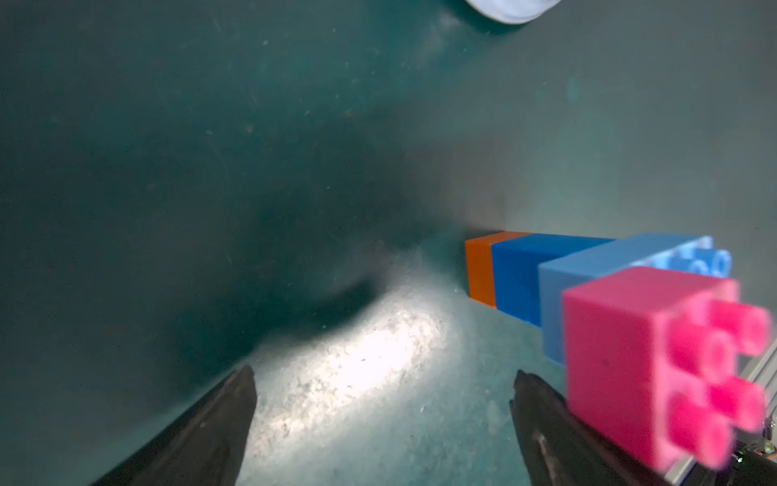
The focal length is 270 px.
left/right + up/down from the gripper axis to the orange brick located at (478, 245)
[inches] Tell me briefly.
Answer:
The gripper should go 1.8 inches right and 0.9 inches up.
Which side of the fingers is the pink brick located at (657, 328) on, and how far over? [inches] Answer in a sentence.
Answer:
The side-to-side move that centers the gripper on the pink brick located at (657, 328) is 2.0 inches right.
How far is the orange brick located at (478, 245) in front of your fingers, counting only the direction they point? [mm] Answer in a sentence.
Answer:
The remaining forward travel before the fingers are even with the orange brick located at (478, 245) is 57 millimetres.
